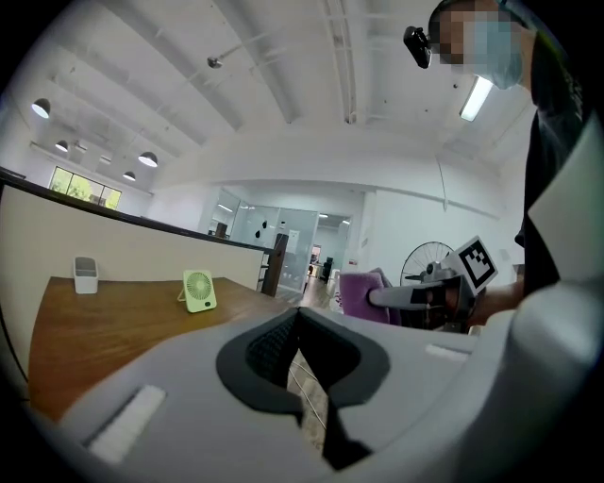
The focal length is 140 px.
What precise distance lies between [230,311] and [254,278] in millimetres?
894

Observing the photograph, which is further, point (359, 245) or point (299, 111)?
point (359, 245)

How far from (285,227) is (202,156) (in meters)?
3.324

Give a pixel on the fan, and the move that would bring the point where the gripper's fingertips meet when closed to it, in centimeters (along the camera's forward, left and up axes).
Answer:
(199, 291), offset (36.7, 40.0, -15.4)

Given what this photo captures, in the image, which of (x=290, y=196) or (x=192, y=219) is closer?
(x=192, y=219)

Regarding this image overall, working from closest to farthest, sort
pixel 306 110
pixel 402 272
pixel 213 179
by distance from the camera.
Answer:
pixel 402 272
pixel 306 110
pixel 213 179

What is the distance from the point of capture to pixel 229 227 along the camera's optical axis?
4.386 meters

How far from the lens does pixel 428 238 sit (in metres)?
1.508

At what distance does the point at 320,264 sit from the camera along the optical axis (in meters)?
4.607

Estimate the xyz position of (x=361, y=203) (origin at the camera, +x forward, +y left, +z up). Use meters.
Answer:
(3.755, -1.775, 1.027)

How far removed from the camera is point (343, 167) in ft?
6.596

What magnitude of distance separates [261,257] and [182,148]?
510.3 cm

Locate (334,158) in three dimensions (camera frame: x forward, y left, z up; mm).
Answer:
(2088, -577, 1327)

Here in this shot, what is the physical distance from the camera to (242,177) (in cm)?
260.7

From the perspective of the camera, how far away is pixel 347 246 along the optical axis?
3627 millimetres

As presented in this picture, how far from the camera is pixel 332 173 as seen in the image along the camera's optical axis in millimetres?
2043

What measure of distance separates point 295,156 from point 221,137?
2754 mm

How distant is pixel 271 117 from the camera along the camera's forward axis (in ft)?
8.435
